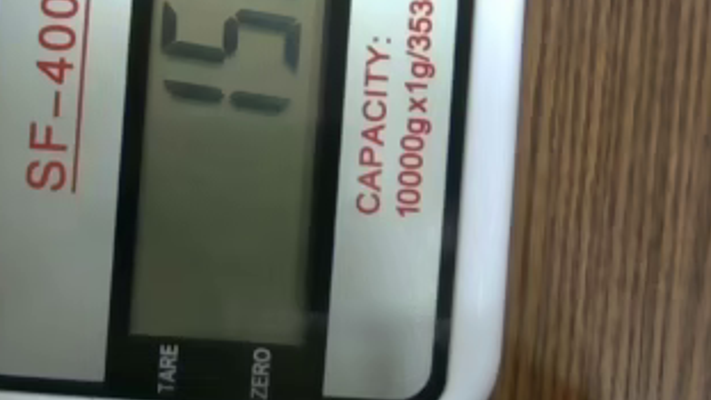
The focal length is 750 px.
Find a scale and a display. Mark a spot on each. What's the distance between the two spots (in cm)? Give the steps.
Scale: pixel (88, 195), depth ≈ 8.4 cm
Display: pixel (225, 202), depth ≈ 8.4 cm
Gap across the image ≈ 1.5 cm
Depth gap = 8.4 - 8.4 = 0.0 cm
Total distance = √(gap across the image² + depth gap²) = √(1.5² + 0.0²) = 1.5 cm
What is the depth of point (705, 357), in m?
0.10
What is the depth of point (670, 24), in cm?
9.9
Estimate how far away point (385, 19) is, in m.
0.09
